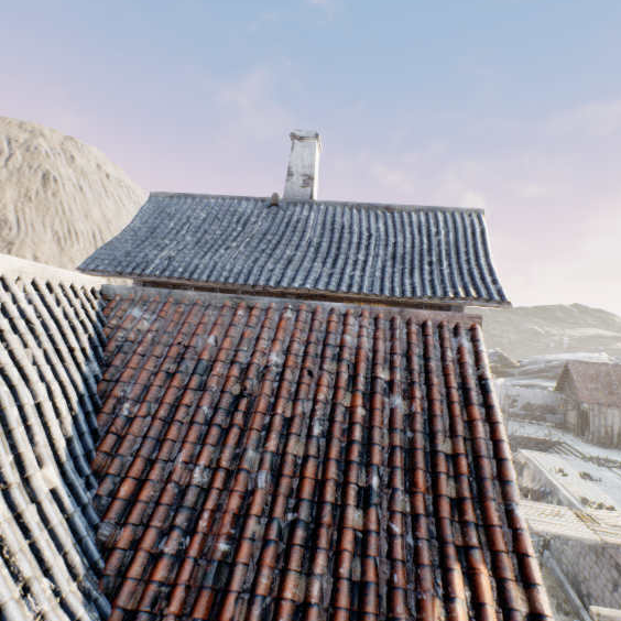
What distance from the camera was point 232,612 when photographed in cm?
271

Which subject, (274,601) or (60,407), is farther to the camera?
(60,407)

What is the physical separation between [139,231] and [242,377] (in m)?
7.50

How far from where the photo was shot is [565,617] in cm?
1228

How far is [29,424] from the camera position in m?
3.23

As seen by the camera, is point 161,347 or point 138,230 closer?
point 161,347

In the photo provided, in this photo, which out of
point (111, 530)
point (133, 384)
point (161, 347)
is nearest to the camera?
point (111, 530)

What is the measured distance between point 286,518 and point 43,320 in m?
3.39

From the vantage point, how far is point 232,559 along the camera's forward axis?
299cm

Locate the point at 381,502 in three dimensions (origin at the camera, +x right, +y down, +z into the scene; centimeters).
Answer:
(67, 180, 326)

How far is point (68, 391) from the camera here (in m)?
3.81

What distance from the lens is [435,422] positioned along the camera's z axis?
3716 millimetres

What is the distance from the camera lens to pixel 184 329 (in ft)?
15.8

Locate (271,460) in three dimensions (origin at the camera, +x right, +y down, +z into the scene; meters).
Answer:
(-0.38, 1.51, 3.56)

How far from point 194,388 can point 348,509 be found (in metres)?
2.17

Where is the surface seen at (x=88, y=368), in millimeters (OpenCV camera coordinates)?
(-2622, 687, 4307)

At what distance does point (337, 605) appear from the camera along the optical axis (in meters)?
2.70

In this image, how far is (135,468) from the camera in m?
3.58

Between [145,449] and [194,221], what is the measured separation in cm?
793

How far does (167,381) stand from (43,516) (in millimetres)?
1676

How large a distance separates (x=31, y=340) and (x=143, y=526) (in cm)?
220

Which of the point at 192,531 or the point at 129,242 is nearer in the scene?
the point at 192,531

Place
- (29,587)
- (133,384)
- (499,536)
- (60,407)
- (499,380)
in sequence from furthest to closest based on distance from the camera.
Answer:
(499,380), (133,384), (60,407), (499,536), (29,587)
